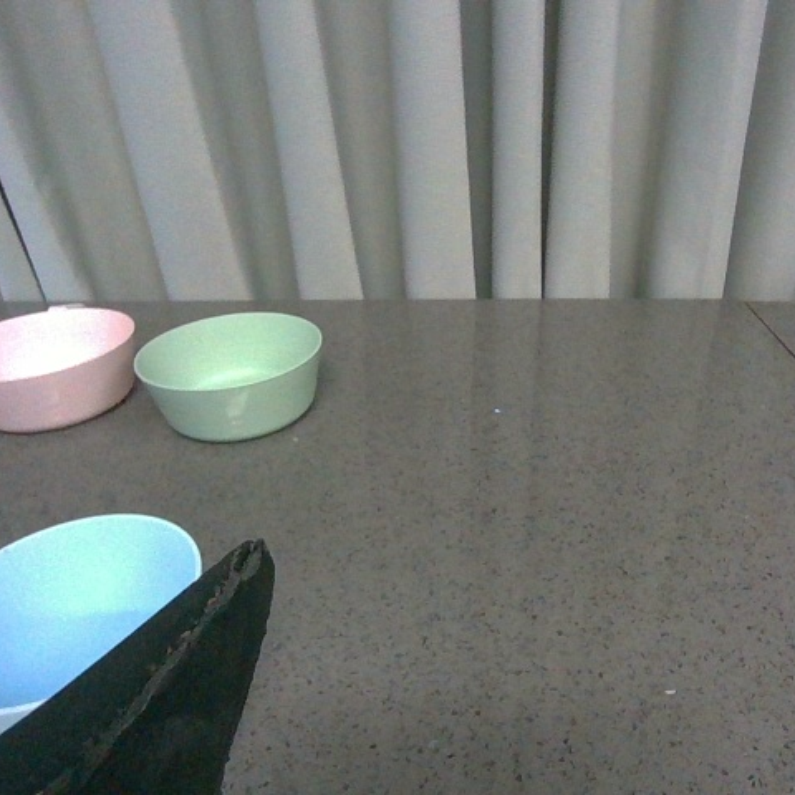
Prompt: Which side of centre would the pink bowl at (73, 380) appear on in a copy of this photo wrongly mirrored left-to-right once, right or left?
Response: right

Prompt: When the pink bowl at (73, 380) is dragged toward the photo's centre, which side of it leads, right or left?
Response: right

